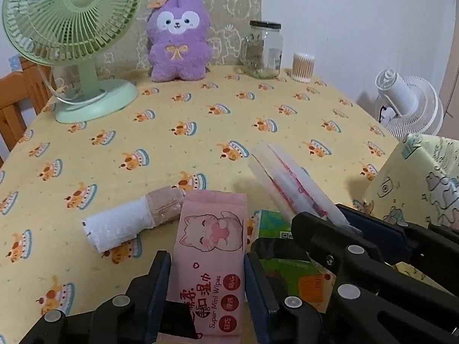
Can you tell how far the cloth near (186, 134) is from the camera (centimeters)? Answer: 30.1 centimeters
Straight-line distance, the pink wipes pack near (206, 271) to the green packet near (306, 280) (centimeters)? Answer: 7.3 centimeters
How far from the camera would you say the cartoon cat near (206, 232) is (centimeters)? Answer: 12.8 centimeters
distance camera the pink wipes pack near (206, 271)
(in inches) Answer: 4.5 inches
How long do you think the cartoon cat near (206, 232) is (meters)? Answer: 0.032 meters
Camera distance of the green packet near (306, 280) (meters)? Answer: 0.138 meters
